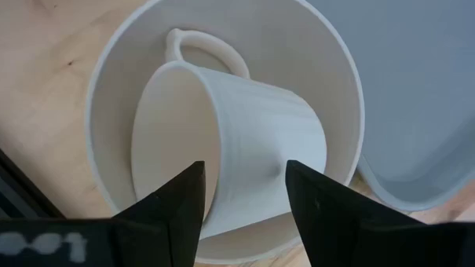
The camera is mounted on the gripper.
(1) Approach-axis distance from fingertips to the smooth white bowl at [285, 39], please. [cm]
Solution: Roughly 7.0cm.
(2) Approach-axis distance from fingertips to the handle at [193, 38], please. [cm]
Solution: Roughly 6.5cm.
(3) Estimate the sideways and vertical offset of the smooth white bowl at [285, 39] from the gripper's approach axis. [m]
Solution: Right by 0.027m / up by 0.053m.
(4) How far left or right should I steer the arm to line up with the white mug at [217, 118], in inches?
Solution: Left by 0.5in.
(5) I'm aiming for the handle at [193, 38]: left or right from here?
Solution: Left.
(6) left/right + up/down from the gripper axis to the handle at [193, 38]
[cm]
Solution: Left by 3.0cm / up by 5.4cm.
